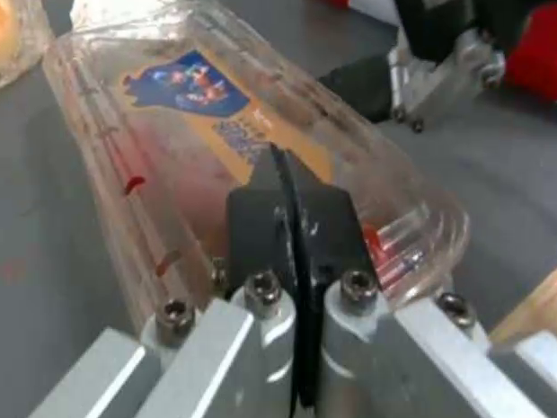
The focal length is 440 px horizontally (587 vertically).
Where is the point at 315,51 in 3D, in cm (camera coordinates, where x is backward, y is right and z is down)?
(-33.1, 2.8, -9.0)

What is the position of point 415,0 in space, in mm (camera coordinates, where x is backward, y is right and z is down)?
(-150, 46, -53)

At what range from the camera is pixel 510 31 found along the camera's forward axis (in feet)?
0.499

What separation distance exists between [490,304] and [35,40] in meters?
0.288

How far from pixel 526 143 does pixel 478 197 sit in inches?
2.47

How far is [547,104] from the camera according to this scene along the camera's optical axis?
296mm

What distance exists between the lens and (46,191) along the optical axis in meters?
0.200

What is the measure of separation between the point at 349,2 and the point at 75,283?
302 millimetres

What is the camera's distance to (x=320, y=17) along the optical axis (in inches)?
14.91

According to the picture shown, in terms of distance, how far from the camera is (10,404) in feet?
0.443

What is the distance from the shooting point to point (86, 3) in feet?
0.960

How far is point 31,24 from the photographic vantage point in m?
0.278

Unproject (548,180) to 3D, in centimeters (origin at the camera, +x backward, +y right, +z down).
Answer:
(-24.2, 14.2, -1.2)

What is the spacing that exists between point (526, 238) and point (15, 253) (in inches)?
8.88

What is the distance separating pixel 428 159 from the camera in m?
0.246

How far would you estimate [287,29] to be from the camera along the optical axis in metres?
0.355
